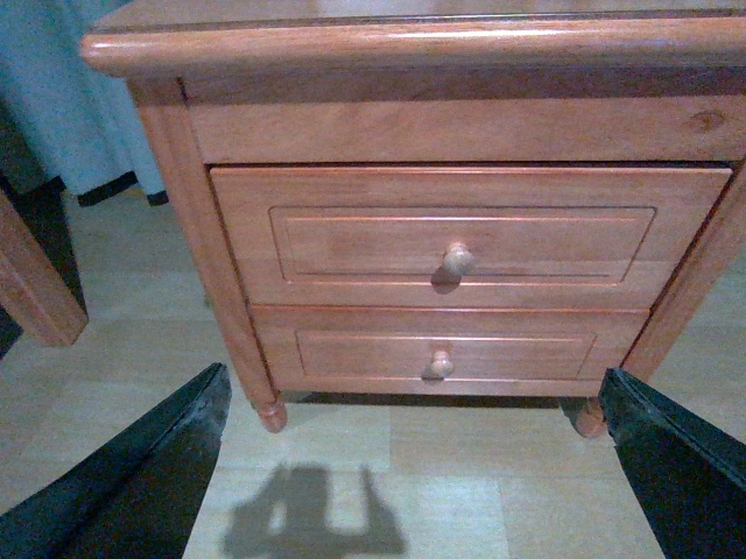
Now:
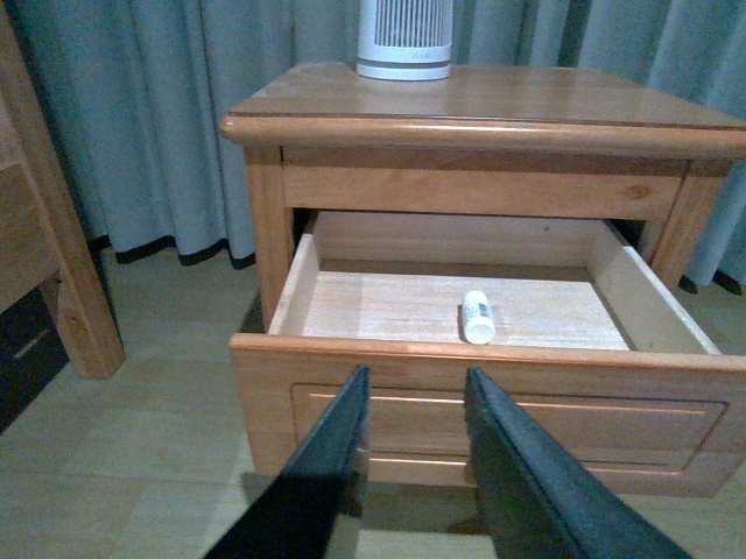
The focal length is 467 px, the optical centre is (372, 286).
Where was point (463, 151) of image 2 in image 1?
[446, 72]
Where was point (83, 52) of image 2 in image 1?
out of view
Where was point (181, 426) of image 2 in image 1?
[149, 401]
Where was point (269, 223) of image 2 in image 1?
[187, 185]
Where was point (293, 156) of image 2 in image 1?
[198, 91]
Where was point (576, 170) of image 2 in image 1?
[616, 92]
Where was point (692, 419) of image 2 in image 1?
out of view
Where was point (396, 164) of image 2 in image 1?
[349, 96]
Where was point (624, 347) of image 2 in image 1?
hidden
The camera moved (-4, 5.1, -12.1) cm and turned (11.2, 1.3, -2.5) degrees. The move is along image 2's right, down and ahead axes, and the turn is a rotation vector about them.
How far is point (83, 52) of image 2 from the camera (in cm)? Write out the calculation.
Same point in image 1: out of view, so can't triangulate
Estimated depth ≈ 87.6 cm
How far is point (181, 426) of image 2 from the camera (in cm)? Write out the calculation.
Same point in image 1: (149, 401)
Lens distortion: small
With the camera's turn undone = (149, 401) rotated by (-11.2, -1.3, 2.5) degrees = (112, 495)
Shift in x = 112 − 181 = -69 px
Pixels from centre = 112 − 372 = -260 px
Depth = (focal length × move right − pixels from centre × move ahead) ÷ shift = (467 × (-4) − (-260) × (-12.1)) ÷ (-69) = (-1868 − 3146) ÷ (-69) = -5014 ÷ (-69) = 72.7 cm
